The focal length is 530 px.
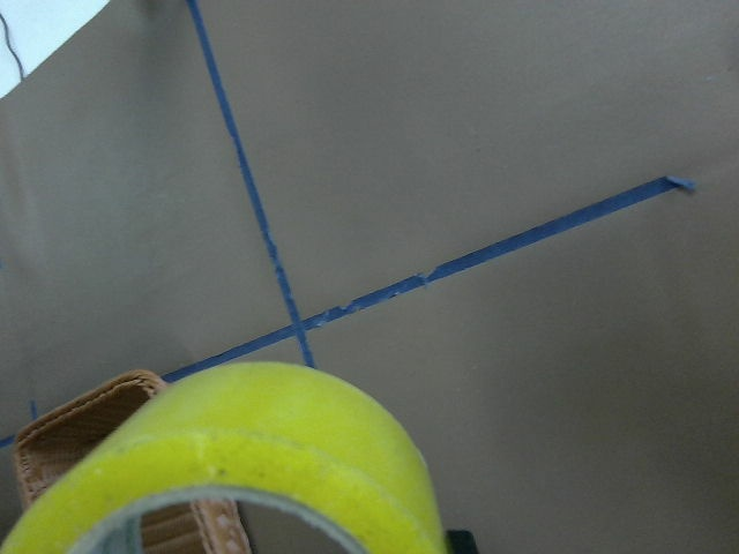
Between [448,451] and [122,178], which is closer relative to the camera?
[448,451]

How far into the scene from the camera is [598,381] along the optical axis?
1.192 ft

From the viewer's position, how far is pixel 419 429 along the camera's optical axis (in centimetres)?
42.2

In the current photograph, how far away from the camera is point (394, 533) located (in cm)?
10.0

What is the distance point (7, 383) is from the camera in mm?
667

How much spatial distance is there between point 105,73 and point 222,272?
273 millimetres

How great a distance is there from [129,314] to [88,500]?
20.14 inches

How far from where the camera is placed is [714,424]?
33.3 centimetres

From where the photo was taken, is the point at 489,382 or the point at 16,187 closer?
the point at 489,382

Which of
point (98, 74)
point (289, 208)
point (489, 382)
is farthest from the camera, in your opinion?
point (98, 74)

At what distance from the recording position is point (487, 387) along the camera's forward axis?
39.7 cm

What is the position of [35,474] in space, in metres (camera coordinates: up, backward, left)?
(-0.208, -0.554, 0.350)

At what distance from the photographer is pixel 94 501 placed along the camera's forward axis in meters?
0.10

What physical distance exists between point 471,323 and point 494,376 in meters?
0.04

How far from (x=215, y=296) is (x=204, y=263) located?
1.33 inches

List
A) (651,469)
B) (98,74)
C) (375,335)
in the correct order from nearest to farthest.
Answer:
(651,469) < (375,335) < (98,74)

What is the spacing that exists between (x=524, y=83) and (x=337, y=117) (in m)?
0.15

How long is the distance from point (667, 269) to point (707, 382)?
0.245 feet

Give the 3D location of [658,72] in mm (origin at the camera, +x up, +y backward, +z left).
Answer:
(132, -346, -187)

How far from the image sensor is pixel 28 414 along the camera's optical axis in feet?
2.13

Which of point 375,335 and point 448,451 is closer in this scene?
point 448,451

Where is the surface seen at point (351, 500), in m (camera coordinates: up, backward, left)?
(-0.042, -0.100, 0.004)

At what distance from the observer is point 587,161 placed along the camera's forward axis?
1.201 ft
